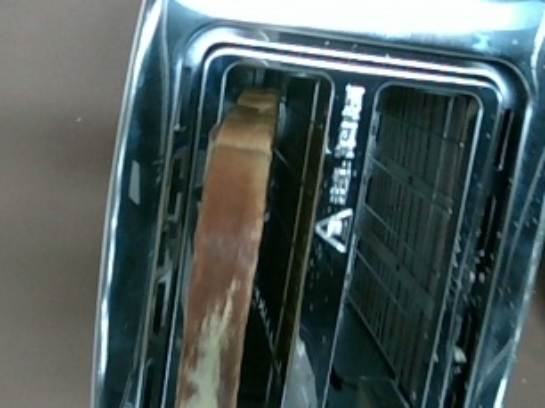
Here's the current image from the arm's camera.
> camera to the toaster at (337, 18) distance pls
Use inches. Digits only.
8.9
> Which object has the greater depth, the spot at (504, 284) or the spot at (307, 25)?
spot at (504, 284)
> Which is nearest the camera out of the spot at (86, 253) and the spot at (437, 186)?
spot at (437, 186)
